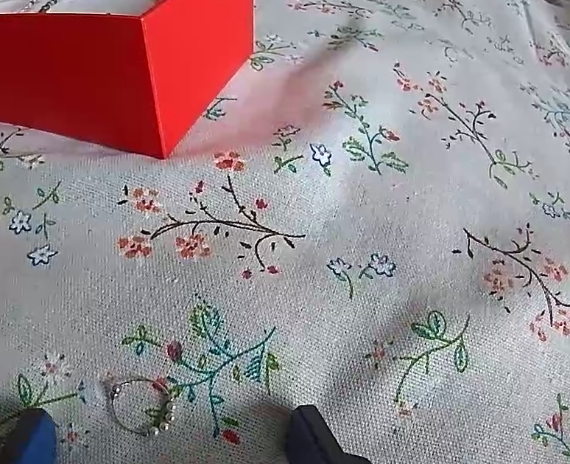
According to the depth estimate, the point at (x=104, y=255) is 13 centimeters from the camera.
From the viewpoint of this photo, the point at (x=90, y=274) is 13 centimeters away.
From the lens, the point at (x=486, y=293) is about 14 centimeters away.
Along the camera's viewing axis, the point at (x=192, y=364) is 12 centimeters out.
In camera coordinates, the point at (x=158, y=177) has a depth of 15 centimeters.
